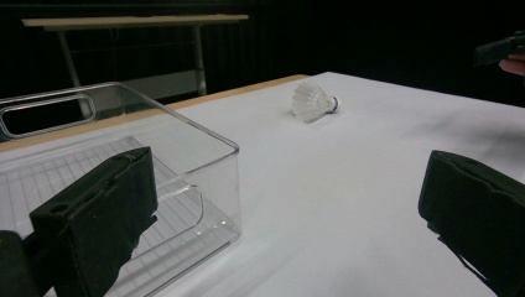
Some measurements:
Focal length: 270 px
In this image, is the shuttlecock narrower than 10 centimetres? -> Yes.
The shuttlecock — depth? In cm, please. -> 43.7
